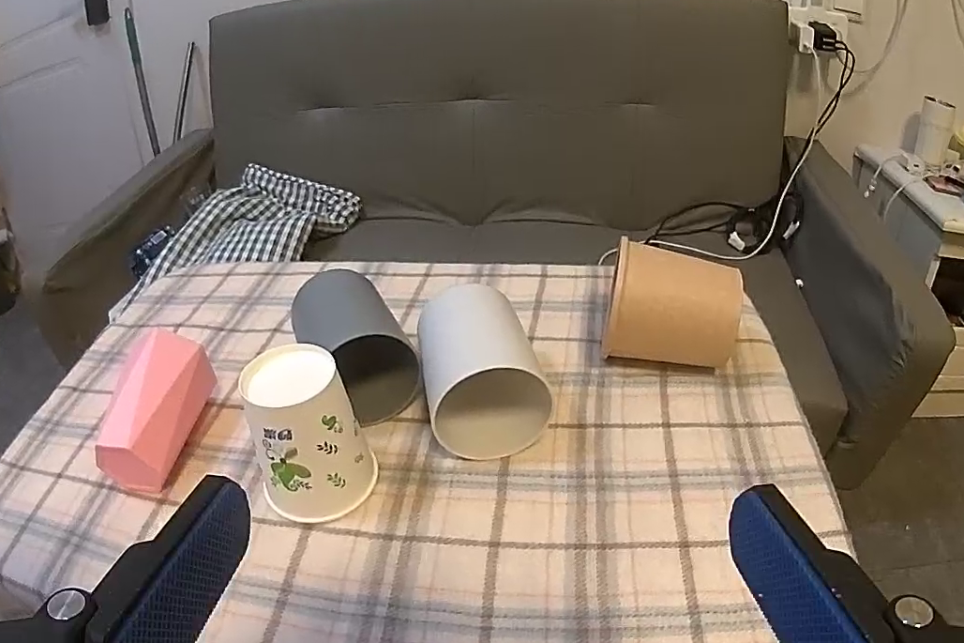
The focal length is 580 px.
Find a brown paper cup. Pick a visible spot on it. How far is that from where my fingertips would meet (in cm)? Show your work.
Where the fingertips would meet: pixel (497, 476), depth ≈ 12.9 cm
Brown paper cup: pixel (677, 310), depth ≈ 35.5 cm
Forward = object depth - fingertip depth = 35.5 - 12.9 = 22.6 cm
Right of the fingertips ≈ 11.6 cm
Down from the fingertips ≈ -4.1 cm
Distance = sqrt(forward^2 + right^2 + down^2) = sqrt(22.6^2 + 11.6^2 + (-4.1)^2) = 25.7 cm
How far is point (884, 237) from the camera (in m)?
0.689
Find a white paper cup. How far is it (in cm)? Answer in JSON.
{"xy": [317, 463], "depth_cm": 27.7}
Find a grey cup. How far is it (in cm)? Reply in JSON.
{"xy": [338, 310], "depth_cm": 35.1}
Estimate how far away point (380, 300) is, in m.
0.376
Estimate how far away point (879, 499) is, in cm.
80.9
